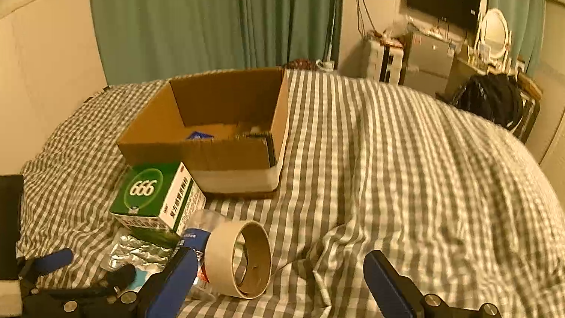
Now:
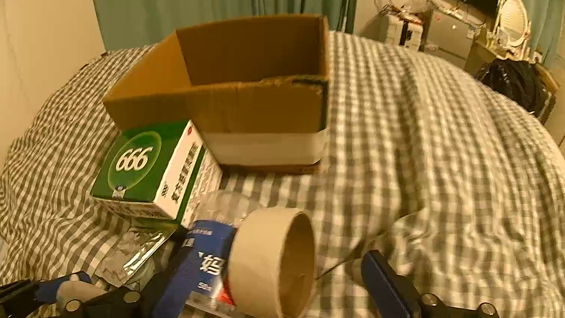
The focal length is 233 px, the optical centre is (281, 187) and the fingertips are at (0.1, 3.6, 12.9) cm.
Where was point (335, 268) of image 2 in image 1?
[285, 266]
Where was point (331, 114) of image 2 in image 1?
[291, 150]
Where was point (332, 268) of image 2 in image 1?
[284, 266]
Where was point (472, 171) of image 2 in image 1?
[410, 188]
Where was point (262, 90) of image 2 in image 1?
[228, 143]
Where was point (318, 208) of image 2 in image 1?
[274, 223]
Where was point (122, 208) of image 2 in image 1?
[135, 221]
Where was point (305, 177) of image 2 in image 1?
[267, 201]
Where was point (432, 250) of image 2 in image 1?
[361, 251]
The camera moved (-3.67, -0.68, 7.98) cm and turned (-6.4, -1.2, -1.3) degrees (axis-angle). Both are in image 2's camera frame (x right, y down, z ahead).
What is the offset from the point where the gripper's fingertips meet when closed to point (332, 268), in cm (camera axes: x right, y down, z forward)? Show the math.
In image 1: (284, 266)
Lens distortion: too large to triangulate
Depth ≈ 18.0 cm
Right of the camera ≈ 4.2 cm
Down from the camera ≈ 6.7 cm
From the fingertips = (right, down, depth) − fingertips = (4.2, 6.7, 18.0) − (0.1, 3.6, 12.9) = (4.1, 3.1, 5.1) cm
Would closing now pinch that exact spot? no
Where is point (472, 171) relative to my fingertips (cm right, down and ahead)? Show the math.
In image 1: (410, 188)
Lens distortion: too large to triangulate
Depth ≈ 20.1 cm
Right of the camera ≈ 22.3 cm
Down from the camera ≈ -1.8 cm
From the fingertips = (right, down, depth) − fingertips = (22.3, -1.8, 20.1) − (0.1, 3.6, 12.9) = (22.2, -5.4, 7.2) cm
Would closing now pinch that exact spot? no
